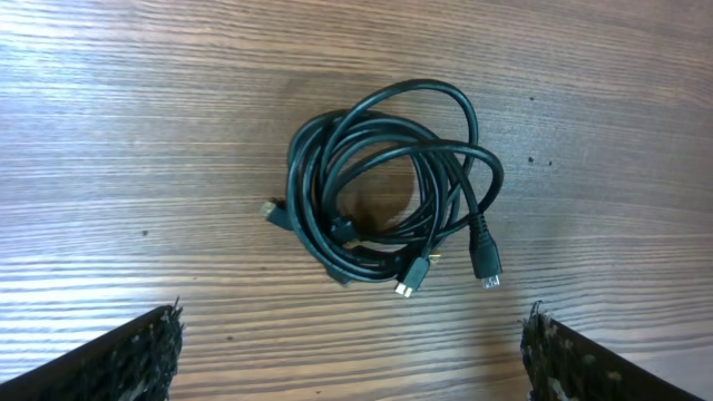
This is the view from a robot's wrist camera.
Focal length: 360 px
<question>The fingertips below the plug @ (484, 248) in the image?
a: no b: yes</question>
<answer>b: yes</answer>
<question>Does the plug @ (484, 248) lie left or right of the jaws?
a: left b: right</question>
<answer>b: right</answer>
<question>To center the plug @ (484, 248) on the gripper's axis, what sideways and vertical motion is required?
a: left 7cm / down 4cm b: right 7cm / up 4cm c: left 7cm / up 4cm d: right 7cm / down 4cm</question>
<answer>d: right 7cm / down 4cm</answer>
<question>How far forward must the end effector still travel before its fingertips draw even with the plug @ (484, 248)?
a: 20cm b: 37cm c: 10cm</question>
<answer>c: 10cm</answer>
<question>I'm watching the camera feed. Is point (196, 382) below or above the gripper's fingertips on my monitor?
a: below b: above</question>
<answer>a: below</answer>
